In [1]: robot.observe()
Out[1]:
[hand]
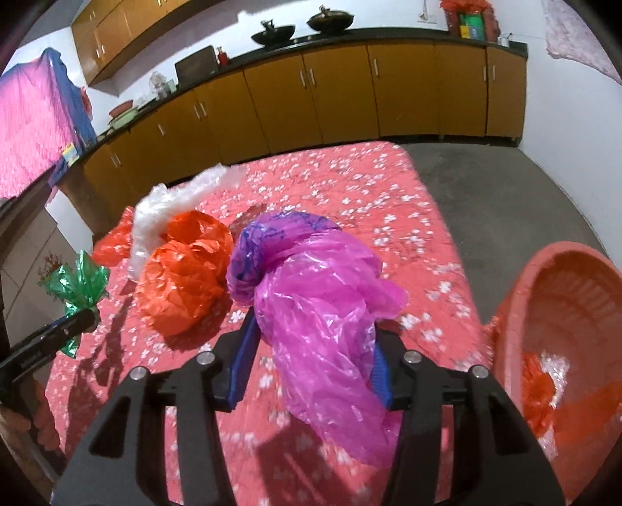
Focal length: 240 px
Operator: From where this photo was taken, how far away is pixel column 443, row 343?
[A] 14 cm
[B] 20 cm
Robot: A
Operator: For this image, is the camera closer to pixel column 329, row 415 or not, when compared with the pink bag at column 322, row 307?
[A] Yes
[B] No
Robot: A
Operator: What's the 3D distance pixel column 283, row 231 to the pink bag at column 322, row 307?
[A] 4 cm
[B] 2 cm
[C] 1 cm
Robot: A
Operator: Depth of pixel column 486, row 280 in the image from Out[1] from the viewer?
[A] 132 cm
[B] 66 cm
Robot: B
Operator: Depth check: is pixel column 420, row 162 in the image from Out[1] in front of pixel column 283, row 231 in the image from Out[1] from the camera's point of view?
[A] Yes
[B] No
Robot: B
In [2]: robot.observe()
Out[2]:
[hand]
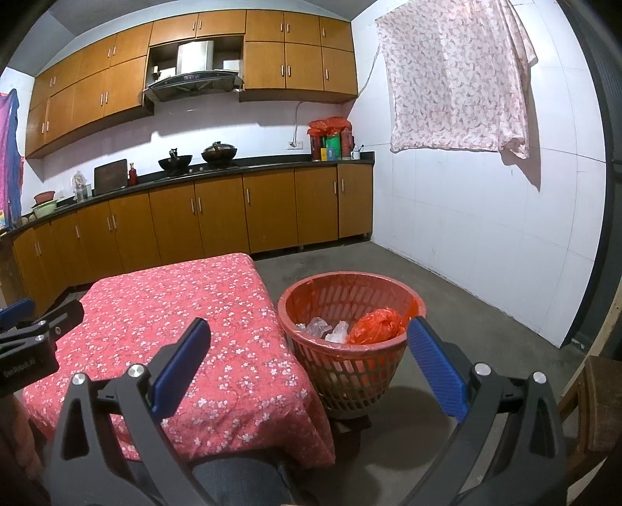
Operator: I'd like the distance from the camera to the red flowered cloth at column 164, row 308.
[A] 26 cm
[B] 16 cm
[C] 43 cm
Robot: C
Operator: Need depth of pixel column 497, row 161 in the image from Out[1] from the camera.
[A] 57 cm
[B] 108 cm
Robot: B
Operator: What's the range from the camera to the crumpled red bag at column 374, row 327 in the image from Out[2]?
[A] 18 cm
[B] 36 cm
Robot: B
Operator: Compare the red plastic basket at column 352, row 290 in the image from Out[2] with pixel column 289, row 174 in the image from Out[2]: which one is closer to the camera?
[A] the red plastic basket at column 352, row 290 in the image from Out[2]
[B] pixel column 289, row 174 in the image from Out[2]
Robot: A
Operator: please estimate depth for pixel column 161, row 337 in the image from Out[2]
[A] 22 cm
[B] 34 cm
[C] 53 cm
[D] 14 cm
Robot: B
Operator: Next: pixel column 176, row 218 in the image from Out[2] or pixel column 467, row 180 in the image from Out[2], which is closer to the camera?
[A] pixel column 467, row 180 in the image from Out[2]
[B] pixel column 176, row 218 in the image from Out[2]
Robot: A
